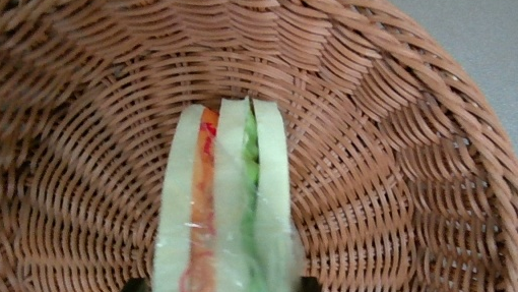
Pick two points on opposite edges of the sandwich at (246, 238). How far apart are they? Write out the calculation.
Physical size ≈ 5.5 cm
Endpoints: (156, 235), (299, 240)
Apparent size = √((299 - 156)² + (240 - 235)²) = 143 px
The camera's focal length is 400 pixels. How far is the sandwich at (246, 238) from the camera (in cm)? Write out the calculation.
Depth = focal length · physical size / apparent size = 400 · 5.5 / 143 = 15.4 cm
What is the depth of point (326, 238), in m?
0.207
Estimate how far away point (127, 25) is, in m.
0.175
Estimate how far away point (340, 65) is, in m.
0.178
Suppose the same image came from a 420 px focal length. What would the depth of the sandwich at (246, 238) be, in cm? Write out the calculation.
Depth = focal length · physical size / apparent size = 420 · 5.5 / 143 = 16.2 cm
